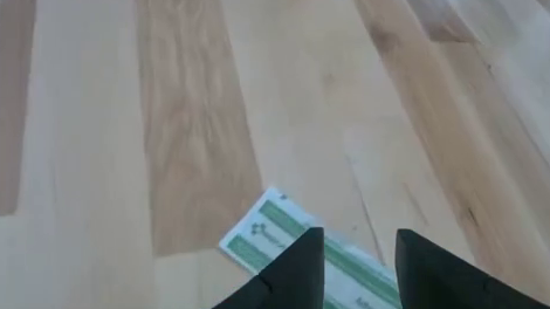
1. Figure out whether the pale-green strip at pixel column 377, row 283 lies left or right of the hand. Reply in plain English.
Right.
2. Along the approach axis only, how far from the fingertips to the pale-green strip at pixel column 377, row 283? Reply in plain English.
Around 32 mm forward.
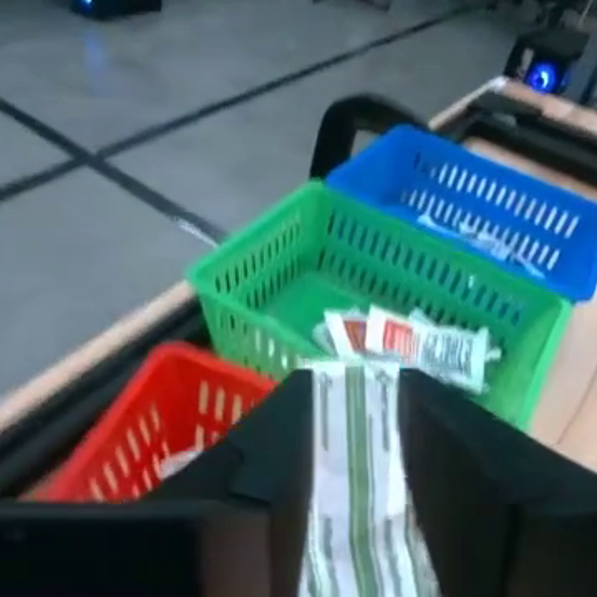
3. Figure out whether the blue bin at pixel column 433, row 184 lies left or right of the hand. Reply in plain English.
Right.
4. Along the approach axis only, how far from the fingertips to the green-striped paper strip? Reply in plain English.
Around 43 mm forward.
